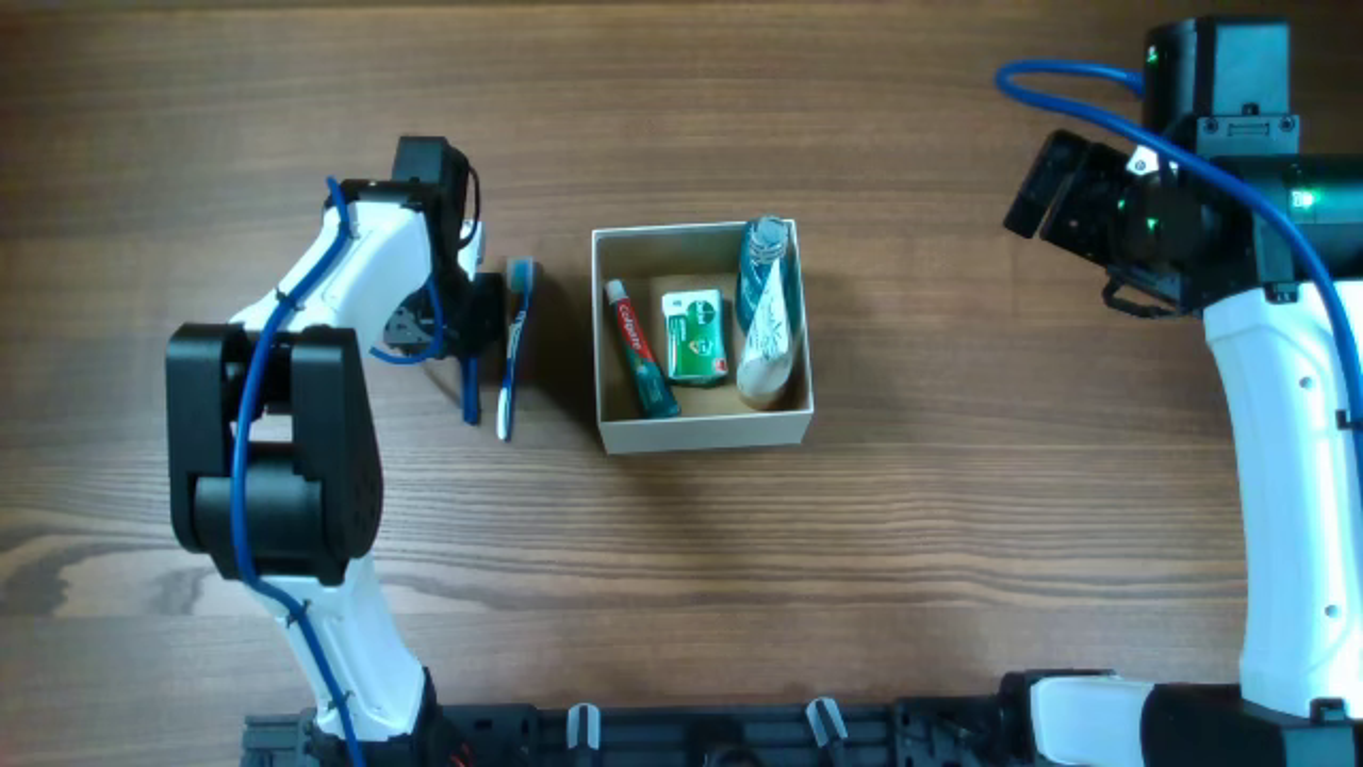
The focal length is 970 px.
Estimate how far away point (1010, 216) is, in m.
0.627
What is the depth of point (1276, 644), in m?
0.409
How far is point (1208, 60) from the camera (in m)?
0.467
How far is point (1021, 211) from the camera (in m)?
0.625
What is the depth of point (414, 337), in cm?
84.1
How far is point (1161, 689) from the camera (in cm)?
47.2
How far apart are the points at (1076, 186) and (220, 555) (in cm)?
53.4
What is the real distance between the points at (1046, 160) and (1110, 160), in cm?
3.8
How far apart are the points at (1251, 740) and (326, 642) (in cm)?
47.9
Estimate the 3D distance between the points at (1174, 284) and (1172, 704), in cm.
26.0
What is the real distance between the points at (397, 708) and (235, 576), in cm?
17.9
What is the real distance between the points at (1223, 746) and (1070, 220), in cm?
31.3
